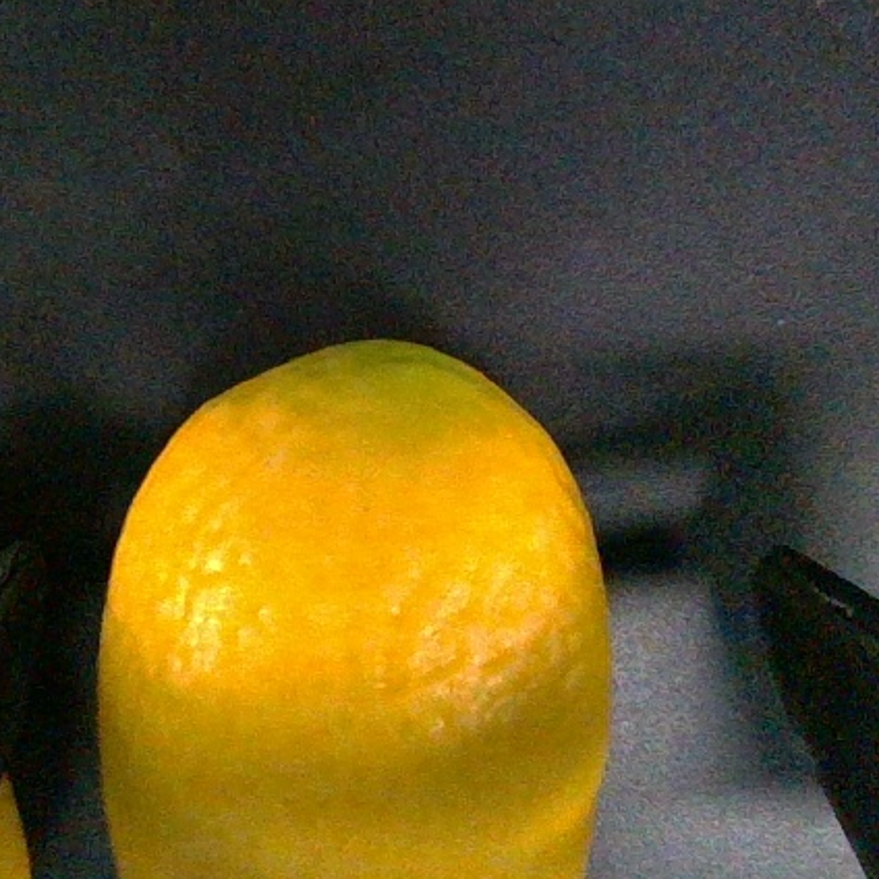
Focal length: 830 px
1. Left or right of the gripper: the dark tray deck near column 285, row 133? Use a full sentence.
Horizontally, the dark tray deck near column 285, row 133 is offset from the gripper to the left.
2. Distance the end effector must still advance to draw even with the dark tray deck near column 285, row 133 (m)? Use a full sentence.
The fingertips would draw even with the dark tray deck near column 285, row 133 after a forward move of 0.046 metres.
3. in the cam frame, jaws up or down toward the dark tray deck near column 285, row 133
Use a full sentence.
To face the dark tray deck near column 285, row 133 head-on, the arm should shift in its camera frame up.
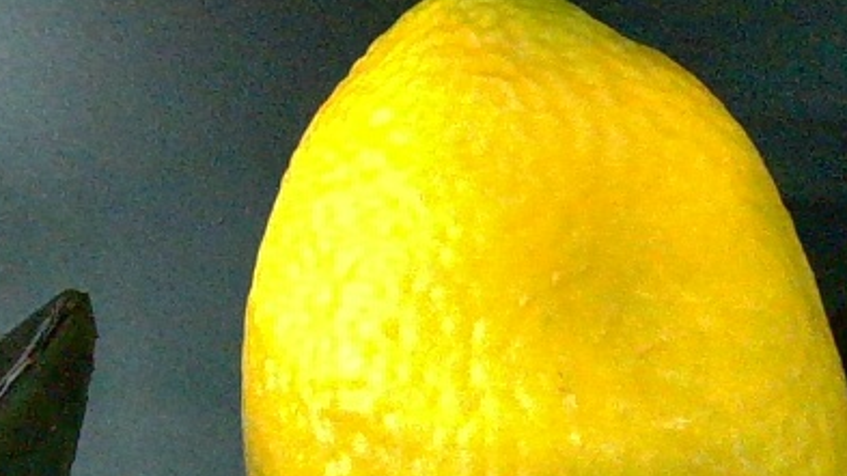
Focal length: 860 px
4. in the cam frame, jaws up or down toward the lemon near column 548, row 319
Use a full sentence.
To face the lemon near column 548, row 319 head-on, the arm should shift in its camera frame up.
